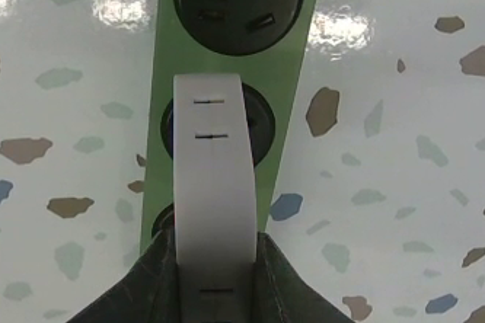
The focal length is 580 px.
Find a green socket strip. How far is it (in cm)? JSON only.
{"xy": [271, 70], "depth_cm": 17.6}
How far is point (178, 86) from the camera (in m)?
0.141
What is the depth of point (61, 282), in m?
0.261
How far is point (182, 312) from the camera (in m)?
0.093
